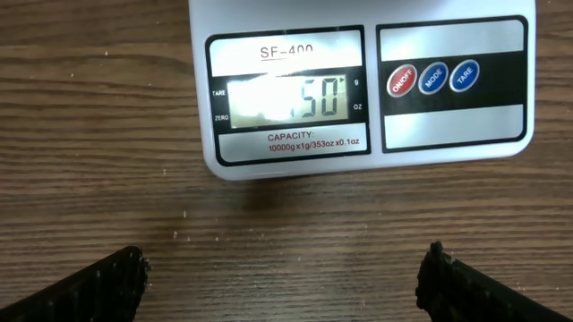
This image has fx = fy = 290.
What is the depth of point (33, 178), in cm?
13.8
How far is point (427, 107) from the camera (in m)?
0.129
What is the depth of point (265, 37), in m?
0.123
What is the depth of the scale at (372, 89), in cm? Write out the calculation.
Real span ≈ 15.1 cm
Opposite edges: (196, 90), (534, 90)
Apparent span = 534 - 196 = 338 px
Distance = focal length * real span / apparent span = 290 * 15.1 / 338 = 13.0 cm
